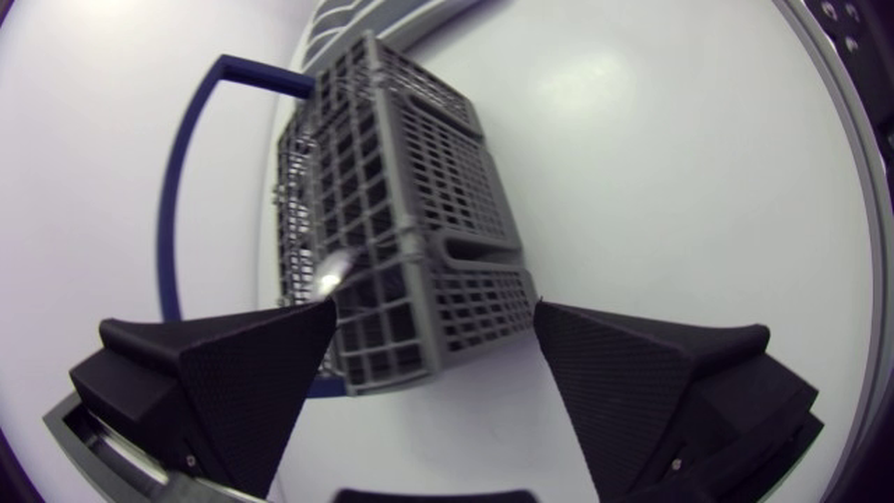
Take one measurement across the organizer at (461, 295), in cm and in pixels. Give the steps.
Physical size ≈ 17.0 cm
Edges: (279, 248), (495, 170)
Size in the image = √((495 − 279)² + (248 − 170)²) = 230 px
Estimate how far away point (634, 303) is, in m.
0.163
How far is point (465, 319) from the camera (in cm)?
13.9
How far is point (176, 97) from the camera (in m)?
0.502
